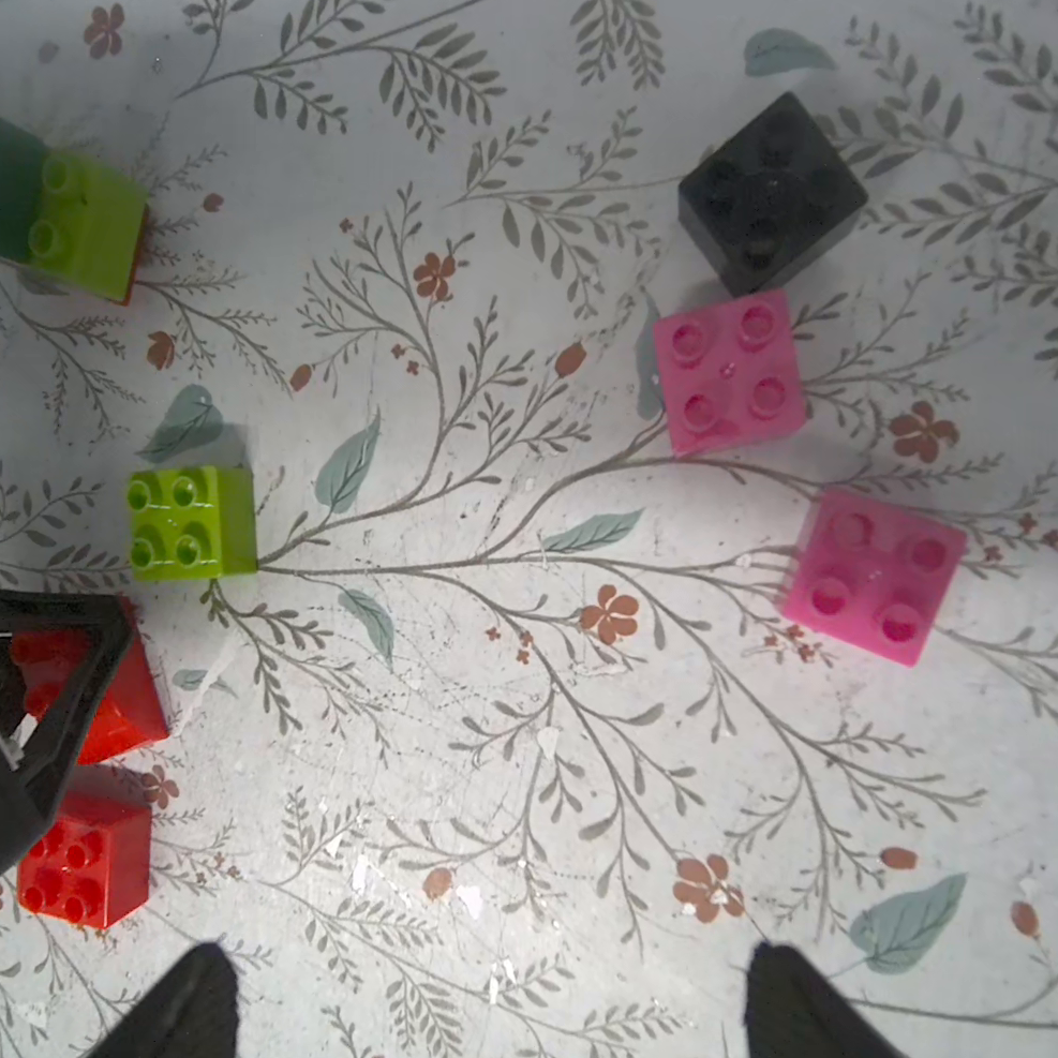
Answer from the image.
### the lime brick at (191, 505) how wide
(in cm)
about 3.6 cm

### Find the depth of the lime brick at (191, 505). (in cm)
about 21.3 cm

